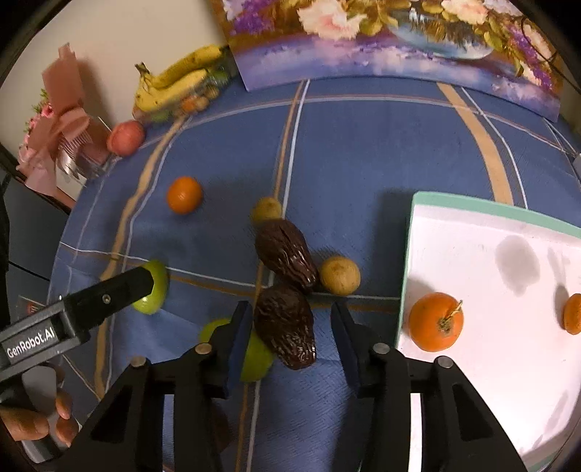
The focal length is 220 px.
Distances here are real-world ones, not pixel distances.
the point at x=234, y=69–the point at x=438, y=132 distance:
36.7 cm
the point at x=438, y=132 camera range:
16.3 cm
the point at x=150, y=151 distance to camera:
30.6 cm
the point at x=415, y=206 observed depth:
13.4 cm
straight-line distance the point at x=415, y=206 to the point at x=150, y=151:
39.9 cm
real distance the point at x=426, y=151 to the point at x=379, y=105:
8.4 cm
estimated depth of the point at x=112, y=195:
29.9 cm
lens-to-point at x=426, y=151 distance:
16.0 cm
